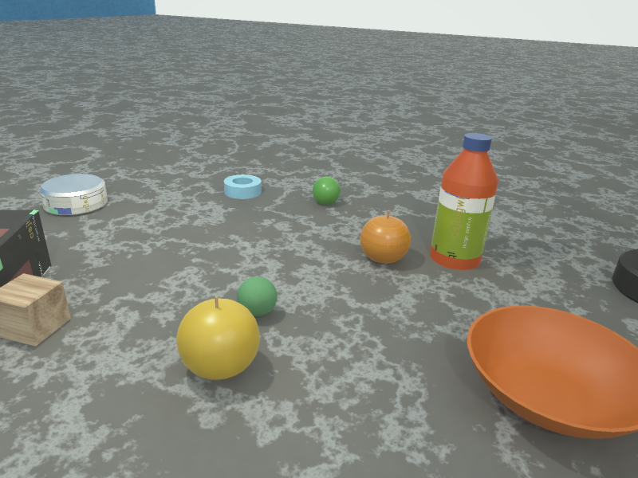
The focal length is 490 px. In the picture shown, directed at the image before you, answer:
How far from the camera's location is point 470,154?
1.800 ft

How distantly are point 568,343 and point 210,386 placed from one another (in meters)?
0.318

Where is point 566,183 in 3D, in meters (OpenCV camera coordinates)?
(0.450, -0.101, 0.891)

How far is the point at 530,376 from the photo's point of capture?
0.424 metres

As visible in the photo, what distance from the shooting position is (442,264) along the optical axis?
599mm

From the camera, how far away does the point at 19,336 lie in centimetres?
43.6

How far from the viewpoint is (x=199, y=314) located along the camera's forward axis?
0.389 meters

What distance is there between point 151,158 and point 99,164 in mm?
92

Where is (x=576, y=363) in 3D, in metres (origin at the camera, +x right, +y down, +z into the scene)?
(0.228, 0.110, 0.434)

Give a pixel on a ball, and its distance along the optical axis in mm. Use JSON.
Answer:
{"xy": [326, 190], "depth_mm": 727}

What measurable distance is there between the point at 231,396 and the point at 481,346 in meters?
0.217

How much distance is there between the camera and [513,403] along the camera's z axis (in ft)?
1.156

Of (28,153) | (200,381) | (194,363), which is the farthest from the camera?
(28,153)

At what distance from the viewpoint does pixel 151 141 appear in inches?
39.94

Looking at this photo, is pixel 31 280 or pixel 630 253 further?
pixel 630 253

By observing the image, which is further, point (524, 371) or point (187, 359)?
point (524, 371)

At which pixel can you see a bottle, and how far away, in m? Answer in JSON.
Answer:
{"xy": [465, 205], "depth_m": 0.556}

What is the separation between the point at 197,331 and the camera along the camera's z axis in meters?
0.380

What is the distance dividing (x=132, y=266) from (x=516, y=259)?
469 millimetres

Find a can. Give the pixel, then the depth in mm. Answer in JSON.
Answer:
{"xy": [73, 194], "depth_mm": 664}
